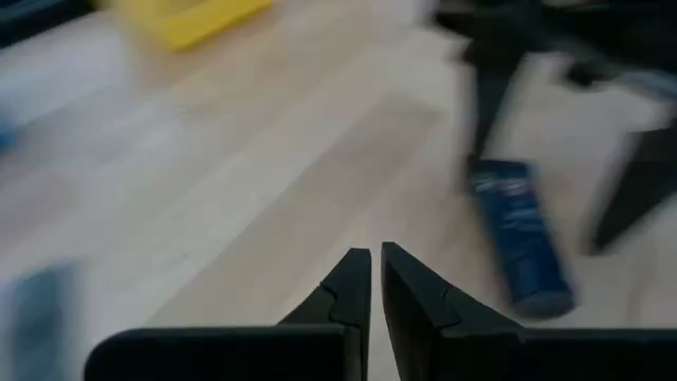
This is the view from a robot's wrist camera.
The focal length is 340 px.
Input: depth from camera for the point at (x=217, y=241)
In inches, please.
Output: roughly 7.4 inches
Input: depth from camera for the point at (x=566, y=227)
In inches, please.
Output: roughly 7.7 inches
Input: depth from camera for the point at (x=408, y=219)
In inches, please.
Output: roughly 7.8 inches
Input: depth from camera for the point at (x=360, y=182)
In inches, please.
Output: roughly 8.4 inches
Input: depth from camera for the point at (x=370, y=130)
In inches, please.
Output: roughly 9.5 inches
Input: depth from camera for the point at (x=617, y=293)
In inches, please.
Output: roughly 6.8 inches
